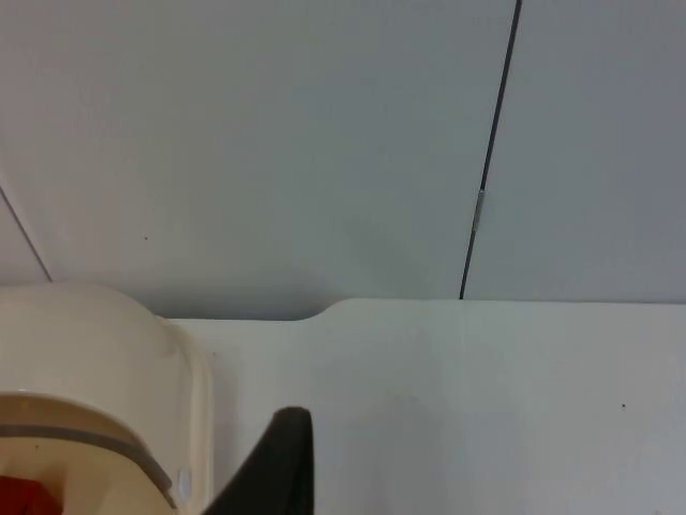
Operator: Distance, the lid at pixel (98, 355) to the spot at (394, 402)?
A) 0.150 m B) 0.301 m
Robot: B
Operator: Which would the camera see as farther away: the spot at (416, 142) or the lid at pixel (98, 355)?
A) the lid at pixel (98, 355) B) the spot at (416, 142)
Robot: B
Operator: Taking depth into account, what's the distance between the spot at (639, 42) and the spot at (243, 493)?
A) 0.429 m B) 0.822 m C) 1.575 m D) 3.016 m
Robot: A
